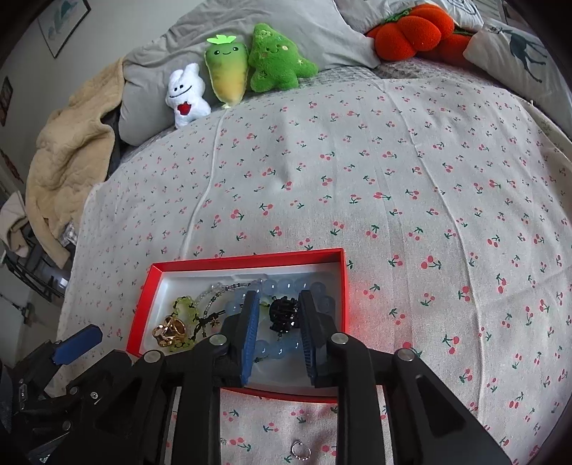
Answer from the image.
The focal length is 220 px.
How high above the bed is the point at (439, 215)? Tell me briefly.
Relative to the bed, the height of the point at (439, 215) is 0 millimeters.
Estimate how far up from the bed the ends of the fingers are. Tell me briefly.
To bring its tips level with the bed, the hand must descend 50 millimeters.
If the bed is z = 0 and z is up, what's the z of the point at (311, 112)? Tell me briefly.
The point at (311, 112) is 24 millimeters above the bed.
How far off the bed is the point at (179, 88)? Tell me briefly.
Relative to the bed, the height of the point at (179, 88) is 115 millimeters.
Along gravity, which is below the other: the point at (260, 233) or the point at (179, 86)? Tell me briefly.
Of the point at (260, 233) and the point at (179, 86), the point at (260, 233) is lower.
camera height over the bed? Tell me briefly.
The lens's height over the bed is 173 millimeters.
